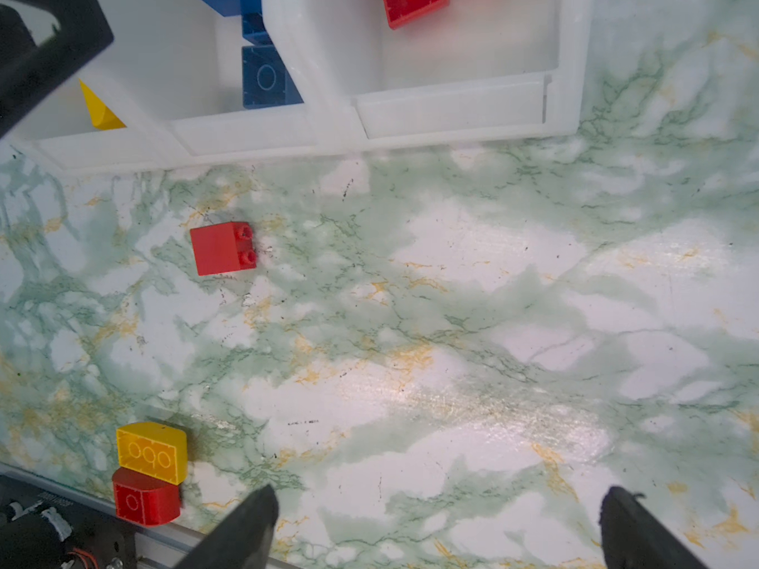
If the camera had to face away from the yellow lego at [151, 445], which way would it rotate, right or left?
Answer:
right
If a horizontal line swept up the image from its bottom edge, which would it touch first, the red lego brick at [225, 253] or the yellow lego at [151, 445]?
Answer:
the yellow lego
Would a small move of the gripper to the camera's left take it farther from the red lego brick at [225, 253]?
Answer:
no
